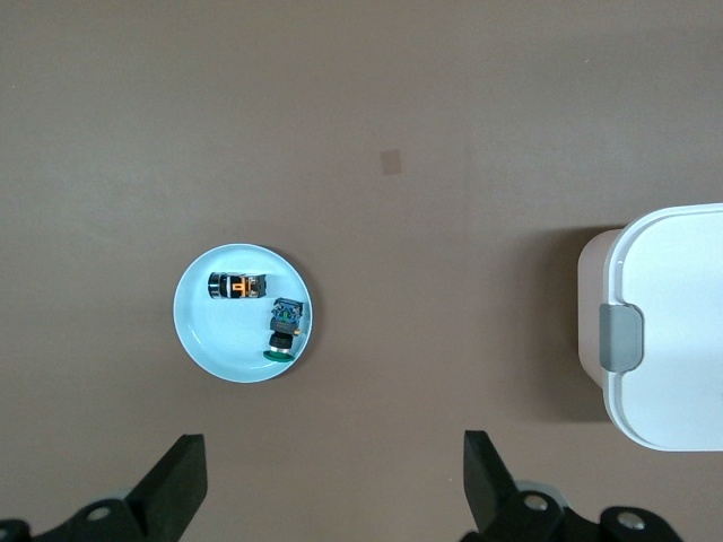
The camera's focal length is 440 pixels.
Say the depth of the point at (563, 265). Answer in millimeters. Approximately 555 millimeters.
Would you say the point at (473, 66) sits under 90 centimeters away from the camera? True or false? True.
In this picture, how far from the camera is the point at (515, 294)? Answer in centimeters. Its depth is about 56.3 centimeters.
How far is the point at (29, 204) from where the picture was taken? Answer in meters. 0.591 meters.
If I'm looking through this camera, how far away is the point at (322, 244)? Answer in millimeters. About 572 millimeters.
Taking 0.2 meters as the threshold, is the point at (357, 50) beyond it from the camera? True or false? True.
